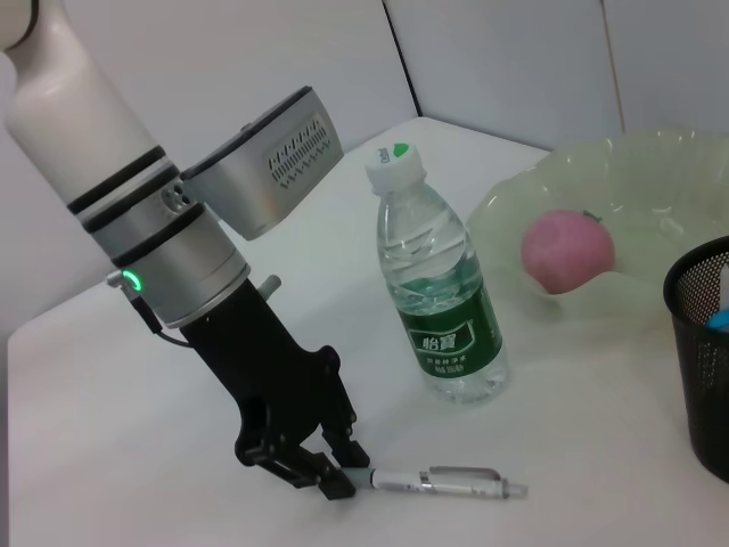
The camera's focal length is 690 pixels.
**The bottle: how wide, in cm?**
5.8 cm

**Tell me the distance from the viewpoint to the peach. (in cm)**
48.9 cm

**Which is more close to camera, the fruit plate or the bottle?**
the bottle

